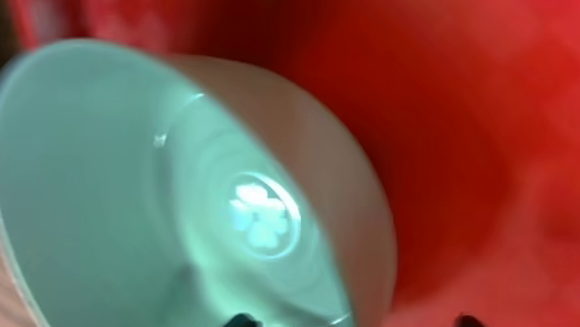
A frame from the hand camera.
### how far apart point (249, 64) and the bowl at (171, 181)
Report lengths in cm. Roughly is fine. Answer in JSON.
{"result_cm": 5}

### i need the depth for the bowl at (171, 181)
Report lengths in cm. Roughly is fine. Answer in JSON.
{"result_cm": 16}

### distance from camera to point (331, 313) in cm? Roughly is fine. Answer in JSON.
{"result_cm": 15}

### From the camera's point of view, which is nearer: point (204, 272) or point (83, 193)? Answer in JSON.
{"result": "point (83, 193)"}

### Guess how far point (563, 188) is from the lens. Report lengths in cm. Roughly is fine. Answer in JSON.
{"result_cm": 10}

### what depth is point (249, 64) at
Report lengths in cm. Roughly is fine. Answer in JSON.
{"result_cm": 14}

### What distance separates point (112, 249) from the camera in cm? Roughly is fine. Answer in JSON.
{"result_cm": 16}

